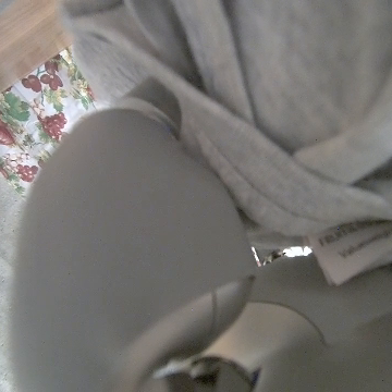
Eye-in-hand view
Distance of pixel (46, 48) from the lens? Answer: In this image, the depth of pixel (46, 48) is roughly 0.605 metres.
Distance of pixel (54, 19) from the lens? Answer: In this image, the depth of pixel (54, 19) is roughly 0.512 metres.
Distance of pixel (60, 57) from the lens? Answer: In this image, the depth of pixel (60, 57) is roughly 0.668 metres.
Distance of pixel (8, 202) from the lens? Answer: In this image, the depth of pixel (8, 202) is roughly 0.841 metres.
